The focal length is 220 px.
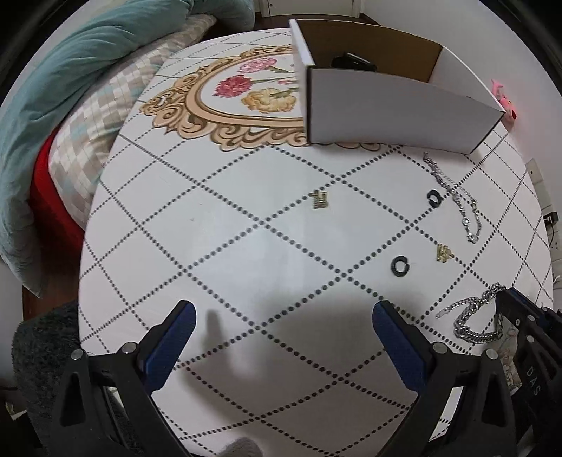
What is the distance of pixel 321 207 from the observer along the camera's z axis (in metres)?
0.143

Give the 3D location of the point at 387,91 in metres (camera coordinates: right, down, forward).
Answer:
(0.066, -0.093, 0.100)

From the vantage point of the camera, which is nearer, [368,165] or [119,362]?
[119,362]

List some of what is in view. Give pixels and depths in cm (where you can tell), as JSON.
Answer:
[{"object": "teal duvet", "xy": [70, 70]}, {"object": "table", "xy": [211, 229], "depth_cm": 14.5}, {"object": "thin silver chain", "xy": [453, 193]}, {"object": "thick silver chain", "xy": [474, 316]}, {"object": "white cardboard box", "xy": [393, 105], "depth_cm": 11.2}, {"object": "black watch", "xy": [353, 62], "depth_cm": 15.2}]

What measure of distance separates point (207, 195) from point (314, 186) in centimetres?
7.9

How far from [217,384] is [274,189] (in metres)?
0.141

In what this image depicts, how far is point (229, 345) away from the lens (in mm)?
123

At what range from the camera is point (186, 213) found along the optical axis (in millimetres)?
150

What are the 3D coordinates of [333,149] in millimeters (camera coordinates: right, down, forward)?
(39, -70, 155)

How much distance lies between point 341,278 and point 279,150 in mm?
105

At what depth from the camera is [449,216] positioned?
133mm

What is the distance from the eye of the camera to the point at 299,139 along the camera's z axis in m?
0.160

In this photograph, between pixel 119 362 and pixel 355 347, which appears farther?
pixel 355 347

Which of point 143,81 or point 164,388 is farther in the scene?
point 143,81

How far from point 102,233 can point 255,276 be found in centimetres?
16.0

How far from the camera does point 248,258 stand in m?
0.137

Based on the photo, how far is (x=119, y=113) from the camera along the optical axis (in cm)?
21.8

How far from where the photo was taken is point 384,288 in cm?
12.5
